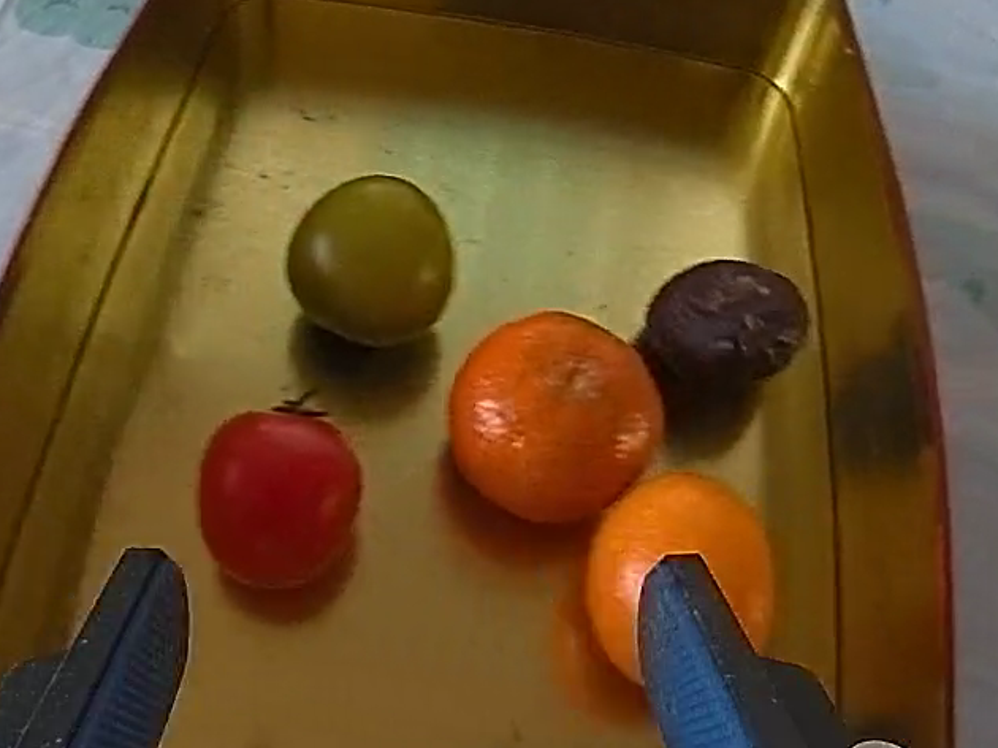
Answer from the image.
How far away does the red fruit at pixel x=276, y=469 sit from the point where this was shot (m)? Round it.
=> 0.18 m
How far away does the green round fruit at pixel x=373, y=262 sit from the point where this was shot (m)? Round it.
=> 0.20 m
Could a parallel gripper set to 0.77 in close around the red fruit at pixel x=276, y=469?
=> no
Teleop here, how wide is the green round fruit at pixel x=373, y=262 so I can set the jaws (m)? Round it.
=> 0.04 m
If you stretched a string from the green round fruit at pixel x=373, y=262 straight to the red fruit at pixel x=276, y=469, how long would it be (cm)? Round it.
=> 5 cm
